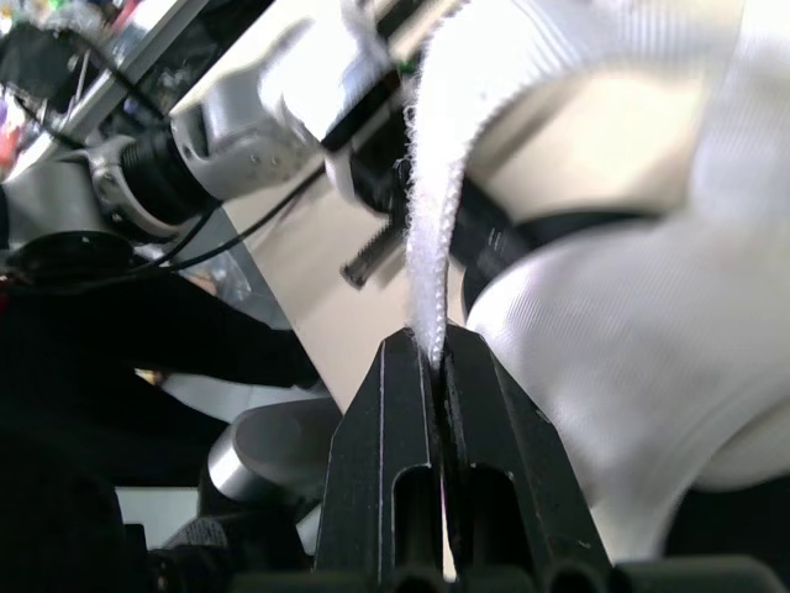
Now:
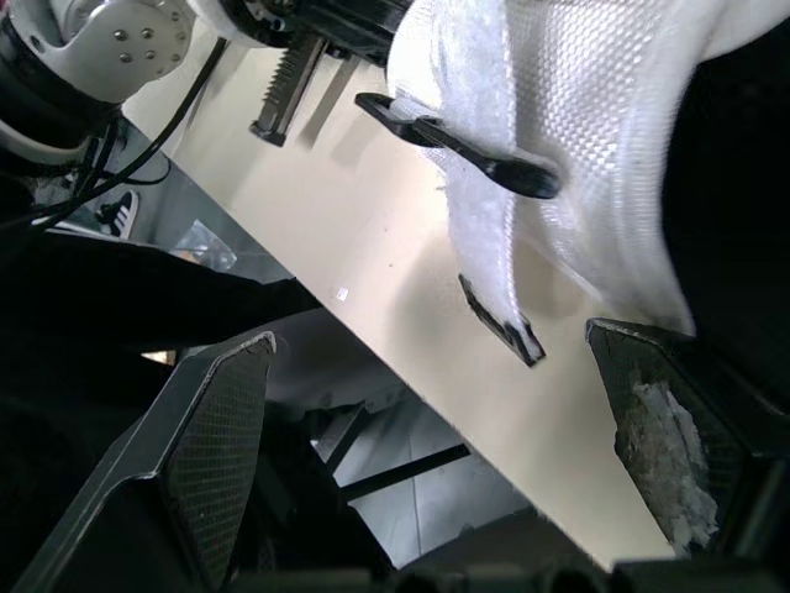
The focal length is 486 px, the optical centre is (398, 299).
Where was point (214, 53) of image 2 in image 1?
[319, 179]
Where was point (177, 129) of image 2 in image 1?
[263, 227]
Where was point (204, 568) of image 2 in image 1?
on the gripper
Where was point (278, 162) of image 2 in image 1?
[353, 297]
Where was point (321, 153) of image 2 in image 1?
[393, 307]
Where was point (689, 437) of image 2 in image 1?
on the gripper
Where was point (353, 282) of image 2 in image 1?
hidden
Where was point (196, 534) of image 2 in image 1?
on the gripper
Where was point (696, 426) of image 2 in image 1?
on the gripper
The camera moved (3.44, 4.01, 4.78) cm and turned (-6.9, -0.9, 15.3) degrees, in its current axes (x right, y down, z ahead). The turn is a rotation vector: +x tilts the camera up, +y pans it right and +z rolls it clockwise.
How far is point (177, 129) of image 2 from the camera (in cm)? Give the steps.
In image 1: (263, 227)
Lens distortion: small
With the camera's turn undone = (263, 227) rotated by (6.9, 0.9, -15.3) degrees = (246, 205)
Shift in y = 205 - 129 = 76 px
Pixels from centre = 205 - 299 = -94 px
Depth = (focal length · move down - pixels from centre · move ahead) / shift = (486 · 4.01 - (-94) · 4.78) / 76 = (1948.86 - (-449.32)) / 76 = 2398.18 / 76 = 31.6 cm
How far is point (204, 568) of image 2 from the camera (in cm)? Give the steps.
In image 1: it moves with the camera, so can't triangulate
Depth by eye ≈ 6.7 cm
